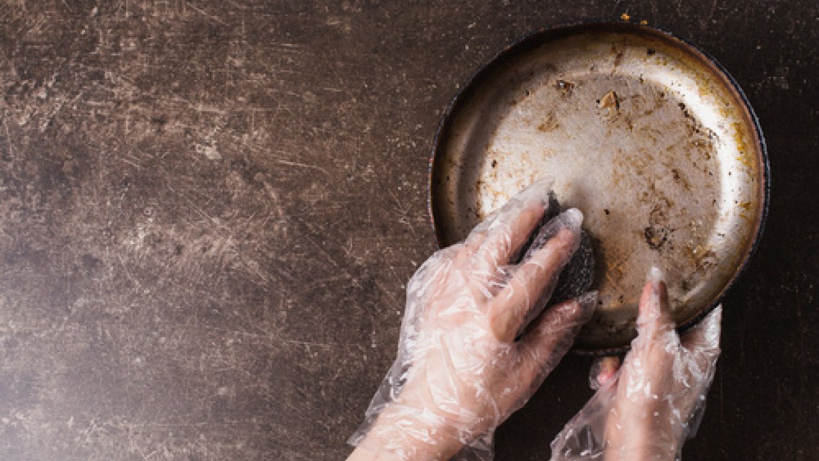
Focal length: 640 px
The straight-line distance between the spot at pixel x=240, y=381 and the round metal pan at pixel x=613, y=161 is 345 mm.
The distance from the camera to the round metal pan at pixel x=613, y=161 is 450 mm.
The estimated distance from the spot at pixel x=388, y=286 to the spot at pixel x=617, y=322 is 179 mm.
